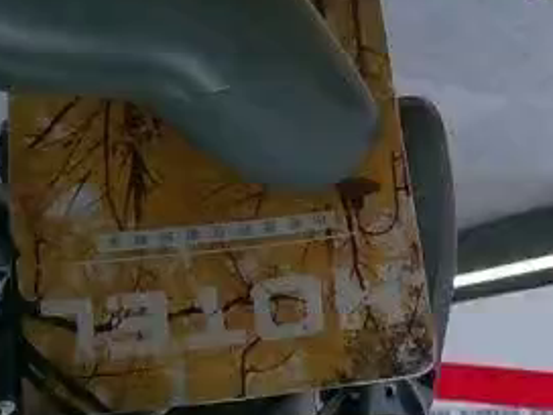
> Camera distance of the surface at (525, 41)? Measure in feet. Digits only.
7
> Please estimate how far the surface at (525, 41) lies from the surface at (539, 259). Measure in feet. Digits only.
5
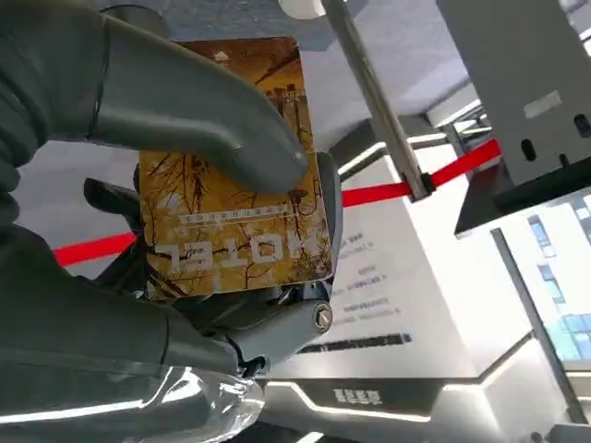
> Camera distance of the surface at (428, 404)? Measure in feet. Digits only.
11
> Please estimate how far the surface at (421, 287) lies from the surface at (426, 148). Measure in feet. Digits only.
4
